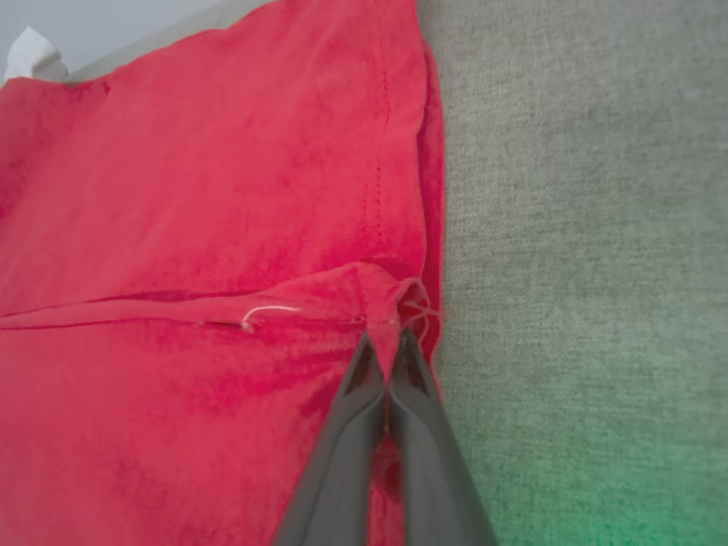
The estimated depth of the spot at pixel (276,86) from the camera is 14.5 cm.
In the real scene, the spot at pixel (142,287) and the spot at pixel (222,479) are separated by 7.7 cm, point to point.
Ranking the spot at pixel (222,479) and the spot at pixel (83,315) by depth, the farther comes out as the spot at pixel (83,315).
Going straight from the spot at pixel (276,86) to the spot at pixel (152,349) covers 10.7 cm.
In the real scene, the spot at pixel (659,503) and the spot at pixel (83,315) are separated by 19.3 cm, point to point.
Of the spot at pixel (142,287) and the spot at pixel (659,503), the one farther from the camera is the spot at pixel (142,287).
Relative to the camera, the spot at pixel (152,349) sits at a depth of 13.1 cm.
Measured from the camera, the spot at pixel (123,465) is 12.3 cm away.
